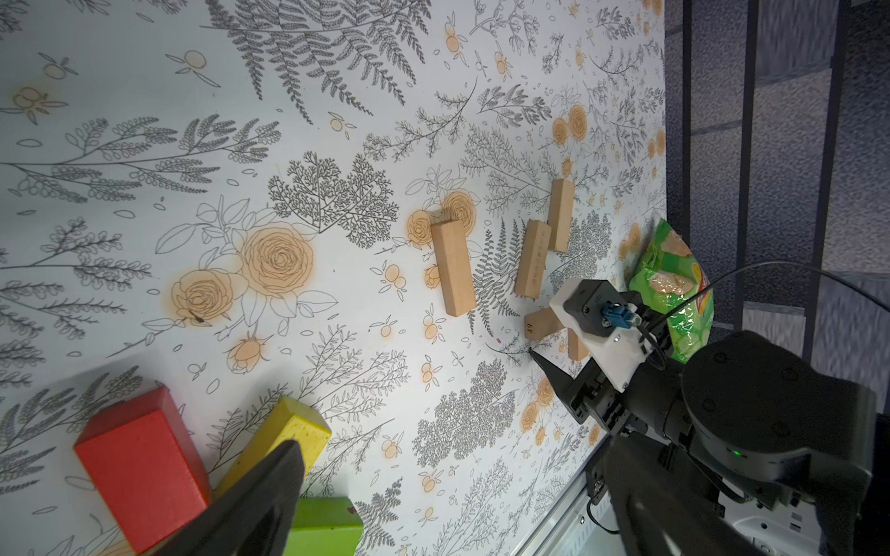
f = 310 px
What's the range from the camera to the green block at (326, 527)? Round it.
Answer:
20 cm
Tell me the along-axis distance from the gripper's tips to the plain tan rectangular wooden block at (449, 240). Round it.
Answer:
18 cm
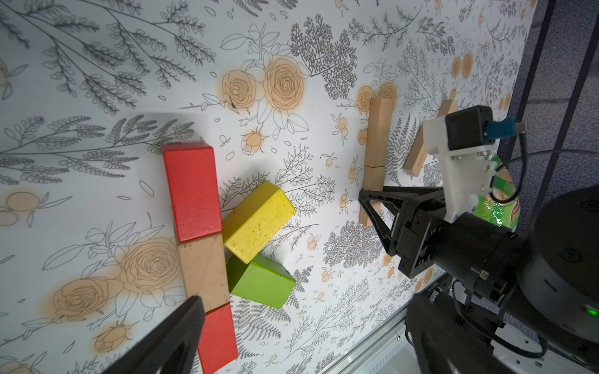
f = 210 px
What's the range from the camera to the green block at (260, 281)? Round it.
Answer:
18 cm
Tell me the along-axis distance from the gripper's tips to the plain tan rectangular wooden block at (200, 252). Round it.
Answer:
5 cm
